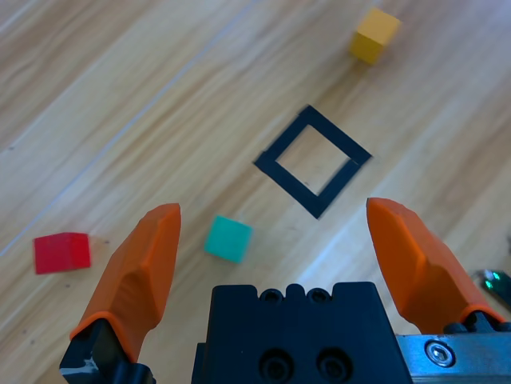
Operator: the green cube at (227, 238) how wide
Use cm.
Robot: 4.2 cm
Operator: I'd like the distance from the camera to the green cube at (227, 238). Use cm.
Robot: 32.5 cm
